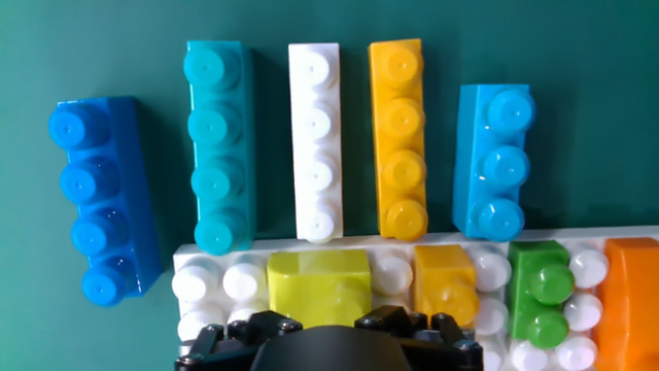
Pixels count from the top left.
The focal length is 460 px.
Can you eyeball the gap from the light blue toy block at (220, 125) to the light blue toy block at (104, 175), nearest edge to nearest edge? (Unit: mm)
45
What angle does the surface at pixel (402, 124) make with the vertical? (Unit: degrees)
82
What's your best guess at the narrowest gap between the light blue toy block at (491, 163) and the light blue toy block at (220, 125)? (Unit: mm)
130
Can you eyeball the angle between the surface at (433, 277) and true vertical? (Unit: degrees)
64
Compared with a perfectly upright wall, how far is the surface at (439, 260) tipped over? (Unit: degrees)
7
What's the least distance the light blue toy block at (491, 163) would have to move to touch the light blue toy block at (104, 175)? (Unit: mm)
203
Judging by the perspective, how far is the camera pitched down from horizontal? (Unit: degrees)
79
